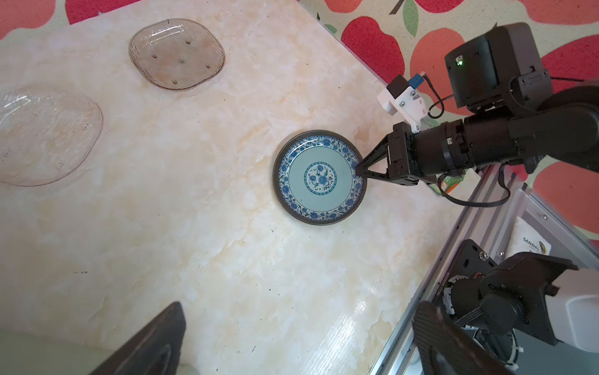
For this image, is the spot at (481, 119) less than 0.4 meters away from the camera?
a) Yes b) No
a
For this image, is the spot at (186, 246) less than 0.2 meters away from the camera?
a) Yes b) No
b
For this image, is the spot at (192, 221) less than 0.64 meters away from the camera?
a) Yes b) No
a
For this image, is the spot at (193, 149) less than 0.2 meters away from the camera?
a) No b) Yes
a
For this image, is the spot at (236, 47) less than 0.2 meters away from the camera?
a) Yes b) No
b
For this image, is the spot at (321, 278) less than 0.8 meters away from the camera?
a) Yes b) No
a
